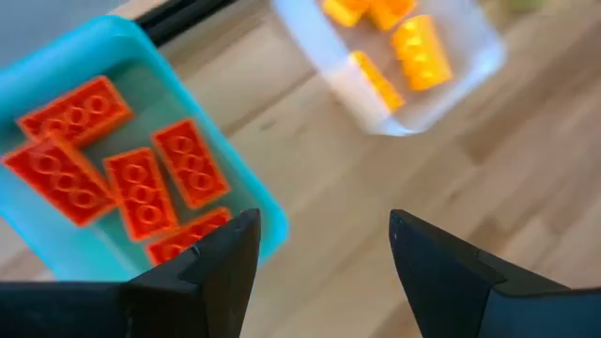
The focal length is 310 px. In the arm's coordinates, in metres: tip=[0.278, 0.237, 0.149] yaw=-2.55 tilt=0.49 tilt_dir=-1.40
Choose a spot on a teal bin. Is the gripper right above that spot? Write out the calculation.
Teal bin: at (254, 196)
Spot straight below the gripper: (285, 213)
Offset right in the picture: about -0.019 m
Offset up in the picture: about 0.013 m
Picture right, in the arm's axes = (cos(yaw), sin(yaw)) = (cos(-2.55), sin(-2.55)) = (-0.830, -0.558)
Picture up, in the arm's axes = (-sin(yaw), cos(yaw)) = (0.558, -0.830)
Move = offset right * picture right + offset up * picture up = -0.019 * (-0.830, -0.558) + 0.013 * (0.558, -0.830) = (0.023, 0.000) m
Goal = tip + move = (0.278, 0.237) + (0.023, 0.000) = (0.301, 0.237) m
Length of the move = sqrt(0.023^2 + 0.000^2) = 0.023 m
Lined up (within 0.02 m)? 0.023 >= 0.02, so no
